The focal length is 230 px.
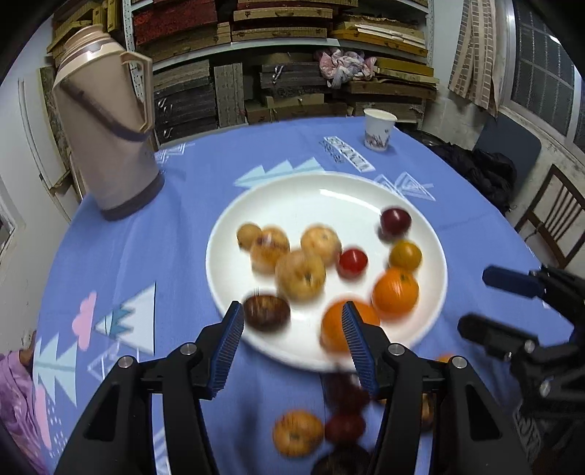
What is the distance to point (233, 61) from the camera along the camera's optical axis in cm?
91.2

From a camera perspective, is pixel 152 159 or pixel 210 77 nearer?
pixel 152 159

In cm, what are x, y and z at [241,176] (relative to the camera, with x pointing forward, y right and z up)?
(38.0, -9.3, 12.9)

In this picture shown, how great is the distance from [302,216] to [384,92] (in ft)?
4.350

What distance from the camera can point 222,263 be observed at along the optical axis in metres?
0.223

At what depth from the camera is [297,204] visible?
30.2 centimetres

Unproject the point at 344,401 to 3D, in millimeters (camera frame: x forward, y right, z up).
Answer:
(134, 38, -112)

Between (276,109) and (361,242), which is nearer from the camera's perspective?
(361,242)

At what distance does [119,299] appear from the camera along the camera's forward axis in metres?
0.221

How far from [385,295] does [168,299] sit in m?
0.227

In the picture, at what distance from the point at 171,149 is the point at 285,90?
36.25 inches

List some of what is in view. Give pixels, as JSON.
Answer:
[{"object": "wooden chair", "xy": [552, 216]}]

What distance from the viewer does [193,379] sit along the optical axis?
0.062m

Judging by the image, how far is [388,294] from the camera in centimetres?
17.8

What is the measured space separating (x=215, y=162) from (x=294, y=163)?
0.165 metres

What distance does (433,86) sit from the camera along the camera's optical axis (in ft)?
3.390

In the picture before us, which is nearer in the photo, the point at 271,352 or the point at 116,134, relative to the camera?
the point at 271,352

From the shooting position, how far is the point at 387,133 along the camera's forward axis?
40.8 cm
